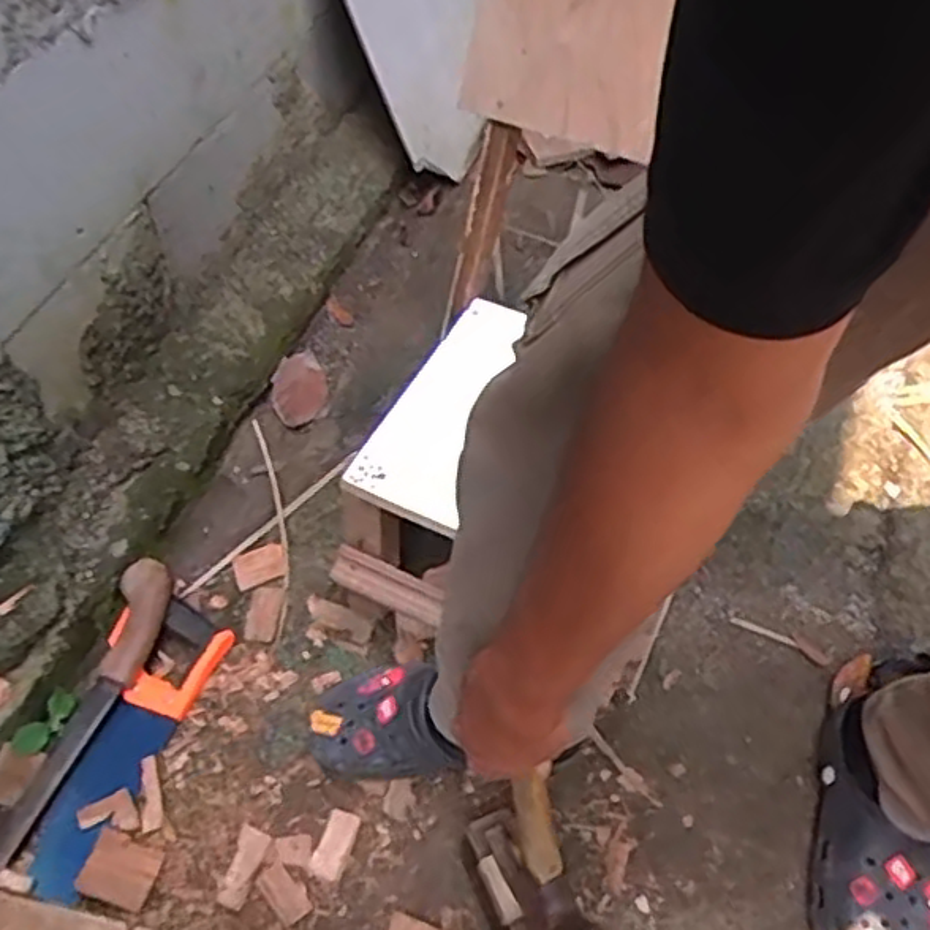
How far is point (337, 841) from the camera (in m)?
0.801
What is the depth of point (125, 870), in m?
0.775
